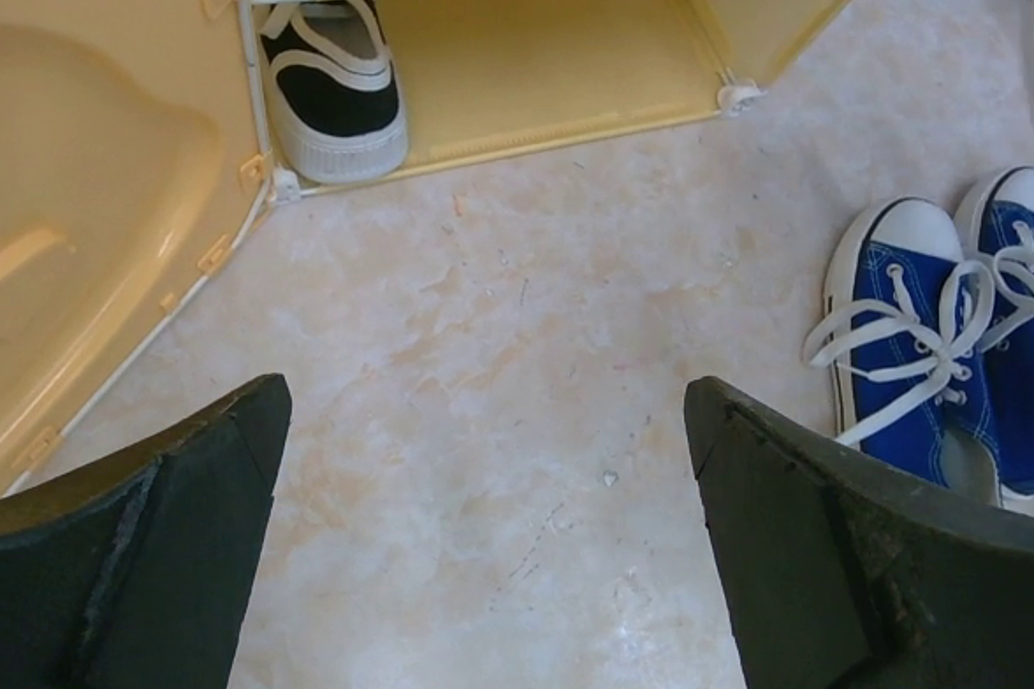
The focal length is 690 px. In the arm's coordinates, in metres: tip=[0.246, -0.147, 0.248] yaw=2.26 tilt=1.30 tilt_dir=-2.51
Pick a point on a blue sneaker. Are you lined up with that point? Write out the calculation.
Blue sneaker: at (906, 304)
Going straight down, the gripper lands at: (405, 522)
Error right in the image ≈ 0.305 m
Error up in the image ≈ 0.134 m
Image right, in the arm's axes = (cos(yaw), sin(yaw)) = (cos(2.26), sin(2.26)) = (-0.636, 0.772)
Image up, in the arm's axes = (-sin(yaw), cos(yaw)) = (-0.772, -0.636)
Move = error right × image right + error up × image up = 0.305 × (-0.636, 0.772) + 0.134 × (-0.772, -0.636) = (-0.297, 0.150) m
Target = tip + move = (0.246, -0.147) + (-0.297, 0.150) = (-0.051, 0.003) m
Length of the move = √((-0.297)² + 0.150²) = 0.333 m
Lined up (within 0.02 m)? 0.333 ≥ 0.02, so no
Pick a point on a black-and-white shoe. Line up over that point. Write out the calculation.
Black-and-white shoe: at (331, 90)
Going straight down, the gripper lands at: (405, 522)
Error right in the image ≈ -0.055 m
Error up in the image ≈ 0.206 m
Image right, in the arm's axes = (cos(yaw), sin(yaw)) = (cos(2.26), sin(2.26)) = (-0.636, 0.772)
Image up, in the arm's axes = (-sin(yaw), cos(yaw)) = (-0.772, -0.636)
Move = error right × image right + error up × image up = -0.055 × (-0.636, 0.772) + 0.206 × (-0.772, -0.636) = (-0.124, -0.173) m
Target = tip + move = (0.246, -0.147) + (-0.124, -0.173) = (0.122, -0.320) m
Length of the move = √((-0.124)² + (-0.173)²) = 0.213 m
Already lined up (within 0.02 m)? 0.213 ≥ 0.02, so no
